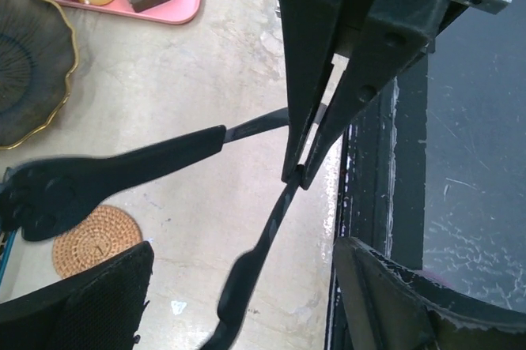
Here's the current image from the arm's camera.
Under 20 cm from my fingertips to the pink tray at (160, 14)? no
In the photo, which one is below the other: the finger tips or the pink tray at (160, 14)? the finger tips
